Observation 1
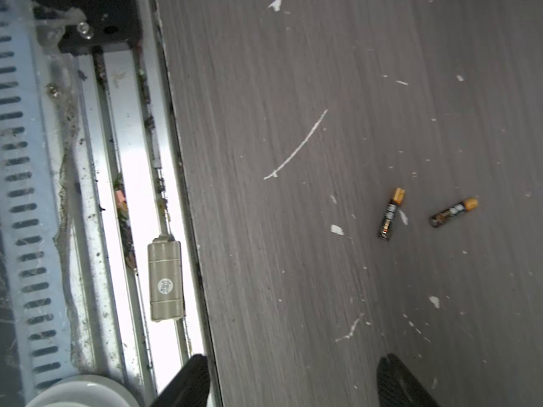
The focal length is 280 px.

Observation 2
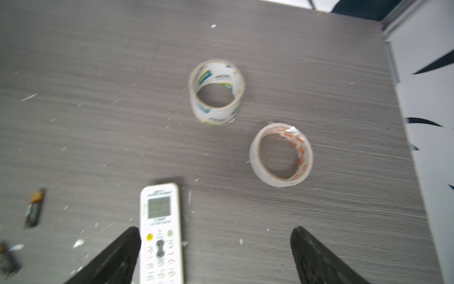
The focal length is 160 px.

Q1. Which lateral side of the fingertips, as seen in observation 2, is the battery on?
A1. Left

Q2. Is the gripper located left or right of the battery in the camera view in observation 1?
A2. Left

